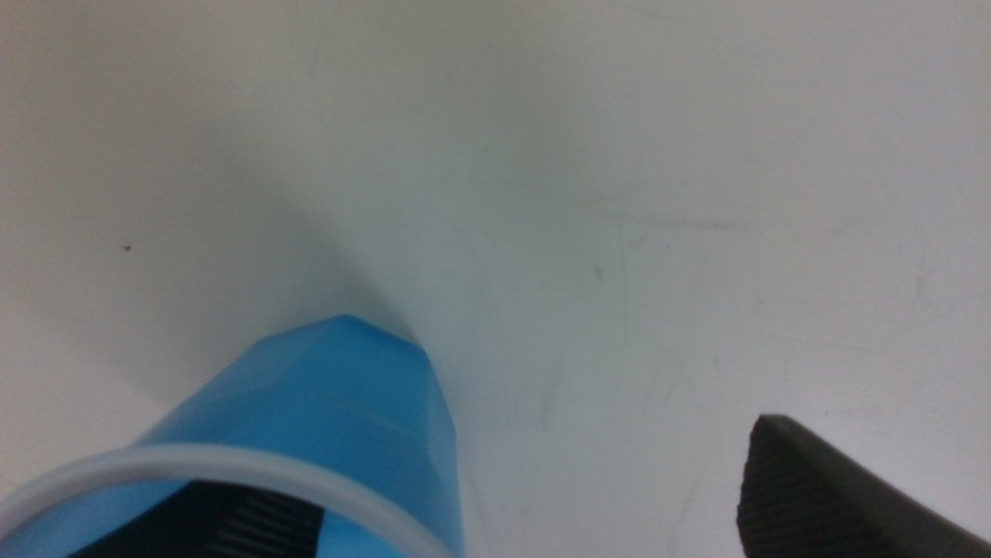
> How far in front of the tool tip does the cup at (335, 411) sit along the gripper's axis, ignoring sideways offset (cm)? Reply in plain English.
Roughly 1.0 cm ahead of the tips.
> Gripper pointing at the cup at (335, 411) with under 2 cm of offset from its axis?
no
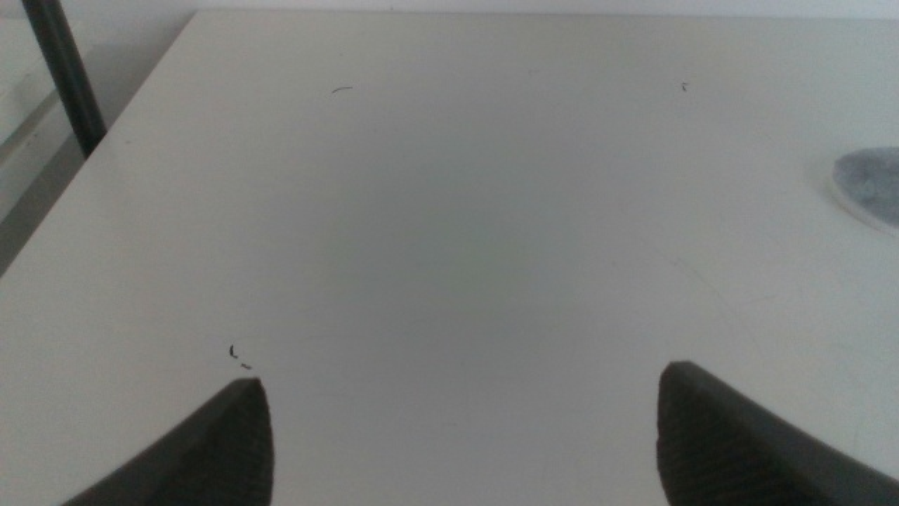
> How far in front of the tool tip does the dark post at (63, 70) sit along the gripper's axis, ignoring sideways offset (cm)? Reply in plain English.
Roughly 29.2 cm ahead of the tips.
